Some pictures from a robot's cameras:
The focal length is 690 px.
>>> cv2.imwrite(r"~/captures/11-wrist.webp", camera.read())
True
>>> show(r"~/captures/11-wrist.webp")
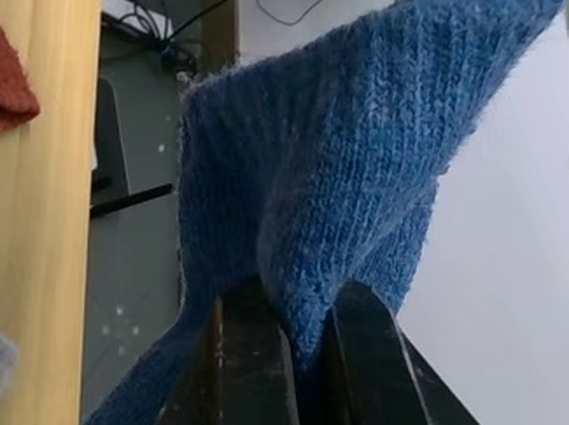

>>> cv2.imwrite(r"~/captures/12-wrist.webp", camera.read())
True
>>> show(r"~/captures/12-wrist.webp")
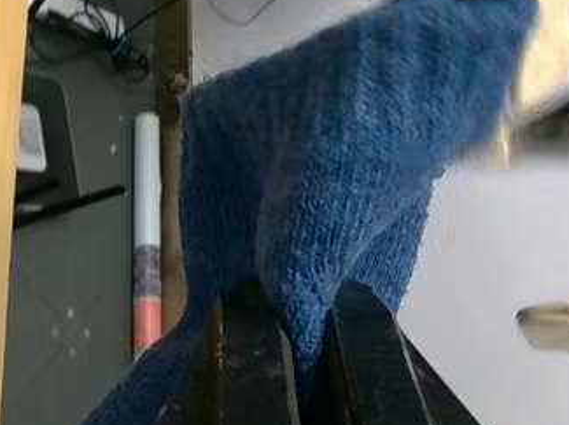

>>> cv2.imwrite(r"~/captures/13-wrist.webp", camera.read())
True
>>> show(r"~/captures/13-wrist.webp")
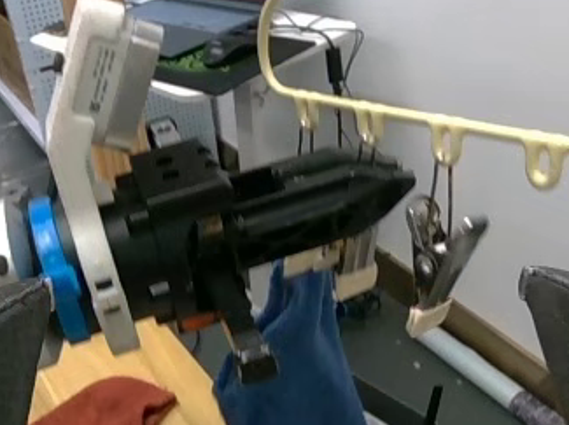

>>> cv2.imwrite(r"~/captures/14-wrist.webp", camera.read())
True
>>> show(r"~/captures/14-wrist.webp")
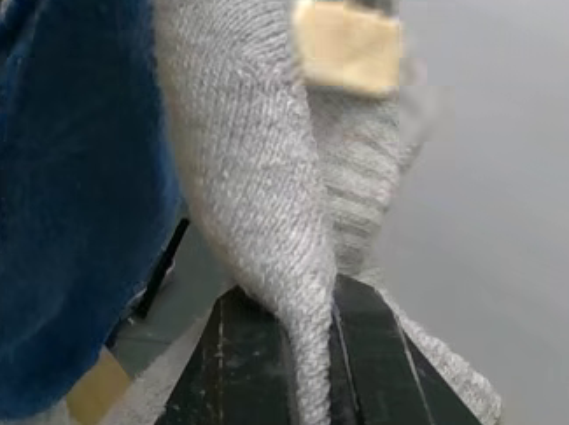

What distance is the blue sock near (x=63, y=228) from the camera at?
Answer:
17.0 cm
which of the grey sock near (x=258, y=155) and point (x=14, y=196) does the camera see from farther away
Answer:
point (x=14, y=196)
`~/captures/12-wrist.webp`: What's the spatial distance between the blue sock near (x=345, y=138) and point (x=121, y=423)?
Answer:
5.5 cm
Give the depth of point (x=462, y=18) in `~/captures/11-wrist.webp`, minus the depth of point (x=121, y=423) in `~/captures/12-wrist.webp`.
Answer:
-2.6 cm
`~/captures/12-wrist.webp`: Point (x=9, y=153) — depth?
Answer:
26.1 cm
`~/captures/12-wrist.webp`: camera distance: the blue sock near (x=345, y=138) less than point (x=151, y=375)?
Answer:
yep
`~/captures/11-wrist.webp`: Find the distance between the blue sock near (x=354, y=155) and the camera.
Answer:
7.5 cm
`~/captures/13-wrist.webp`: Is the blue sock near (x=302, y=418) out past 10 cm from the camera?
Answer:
yep
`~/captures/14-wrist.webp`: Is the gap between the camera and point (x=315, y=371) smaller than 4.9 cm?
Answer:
nope
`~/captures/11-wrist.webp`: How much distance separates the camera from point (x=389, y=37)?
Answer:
7.4 cm
